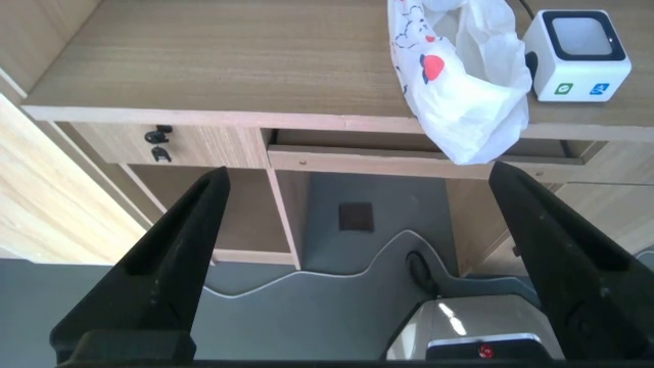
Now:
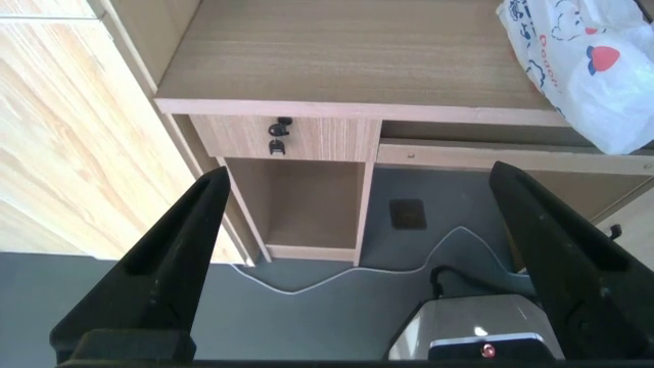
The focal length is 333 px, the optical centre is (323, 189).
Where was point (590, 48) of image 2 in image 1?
[422, 56]
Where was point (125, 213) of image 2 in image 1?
[43, 217]
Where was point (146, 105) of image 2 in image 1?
[16, 112]
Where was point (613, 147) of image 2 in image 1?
[458, 157]
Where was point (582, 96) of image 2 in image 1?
[423, 105]
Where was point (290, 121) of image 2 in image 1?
[170, 128]
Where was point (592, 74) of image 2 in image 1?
[426, 83]
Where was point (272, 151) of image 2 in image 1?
[157, 158]
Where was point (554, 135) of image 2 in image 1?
hidden
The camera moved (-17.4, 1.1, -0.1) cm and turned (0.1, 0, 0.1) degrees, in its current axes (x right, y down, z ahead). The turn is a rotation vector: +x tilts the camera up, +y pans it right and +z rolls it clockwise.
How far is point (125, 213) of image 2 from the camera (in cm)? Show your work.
In image 1: (43, 217)
Lens distortion: small
Without the rotation = (43, 217) rotated by (-0.1, 0, -0.1) degrees = (43, 218)
Disparity in x = 43 - 125 = -82 px
Pixels from centre = 43 - 323 = -280 px
Depth = (focal length * move right - pixels from centre * move ahead) / disparity = (333 * (-17.4) - (-280) * (-0.1)) / (-82) = (-5794.2 - 28) / (-82) = -5822.2 / (-82) = 71.0 cm
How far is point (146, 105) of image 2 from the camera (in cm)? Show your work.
In image 1: (16, 112)
Lens distortion: small
Without the rotation = (16, 112) rotated by (-0.1, 0, -0.1) degrees = (16, 113)
Disparity in x = 16 - 146 = -130 px
Pixels from centre = 16 - 323 = -307 px
Depth = (focal length * move right - pixels from centre * move ahead) / disparity = (333 * (-17.4) - (-307) * (-0.1)) / (-130) = (-5794.2 - 30.7) / (-130) = -5824.9 / (-130) = 44.8 cm
